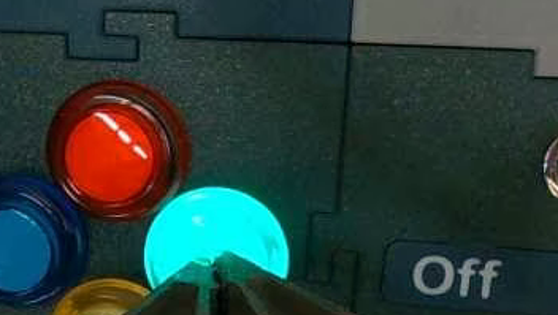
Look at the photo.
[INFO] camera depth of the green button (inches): 6
